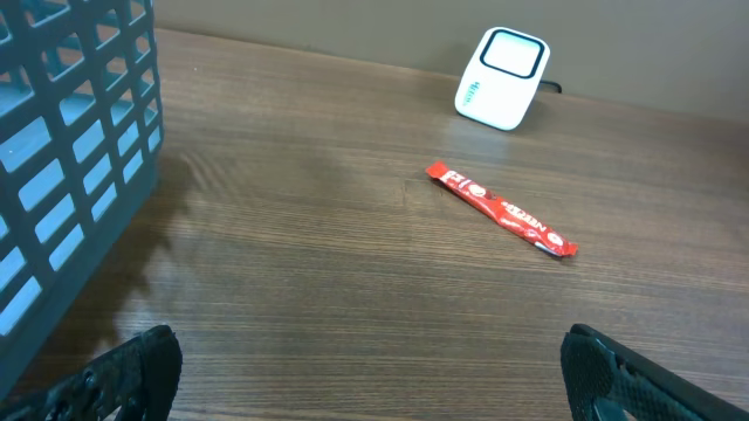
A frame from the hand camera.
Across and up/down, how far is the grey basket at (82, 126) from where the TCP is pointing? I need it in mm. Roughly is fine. Left 149 millimeters, up 27 millimeters.
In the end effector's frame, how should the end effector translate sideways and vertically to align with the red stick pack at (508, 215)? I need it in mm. Right 124 millimeters, down 88 millimeters.
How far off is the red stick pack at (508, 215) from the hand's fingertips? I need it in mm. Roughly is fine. 292 millimeters.
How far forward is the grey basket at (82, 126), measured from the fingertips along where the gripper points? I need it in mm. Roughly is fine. 120 millimeters.
